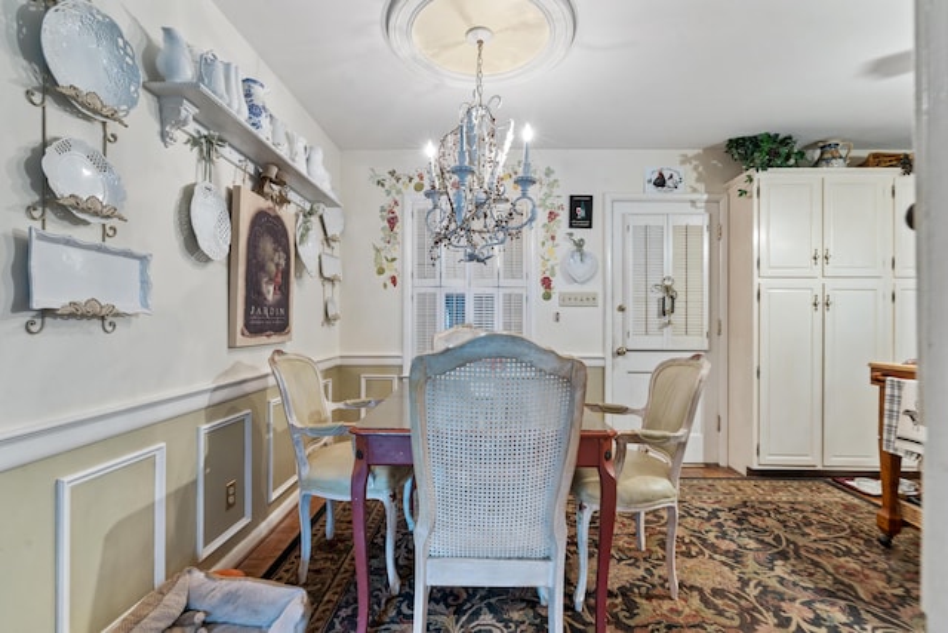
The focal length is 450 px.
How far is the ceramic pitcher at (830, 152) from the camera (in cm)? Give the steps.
Endpoints: (817, 151), (851, 151)
Physical size ~ 24.5 cm
Size in the image = 851 - 817 = 34 px
Distance from the camera = focal length * physical size / size in the image = 450 * 24.5 / 34 = 324.3 cm
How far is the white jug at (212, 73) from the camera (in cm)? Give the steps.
Endpoints: (212, 52), (218, 98)
Physical size ~ 17.4 cm
Size in the image = sqrt((218 - 212)**2 + (98 - 52)**2) = 46 px
Distance from the camera = focal length * physical size / size in the image = 450 * 17.4 / 46 = 170.2 cm
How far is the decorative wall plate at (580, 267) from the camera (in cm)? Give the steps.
Endpoints: (563, 267), (598, 267)
Physical size ~ 27.9 cm
Size in the image = 598 - 563 = 35 px
Distance from the camera = focal length * physical size / size in the image = 450 * 27.9 / 35 = 358.7 cm
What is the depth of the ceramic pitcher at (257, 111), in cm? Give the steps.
Endpoints: (252, 78), (260, 133)
Physical size ~ 25.1 cm
Size in the image = sqrt((260 - 252)**2 + (133 - 78)**2) = 56 px
Distance from the camera = focal length * physical size / size in the image = 450 * 25.1 / 56 = 201.7 cm
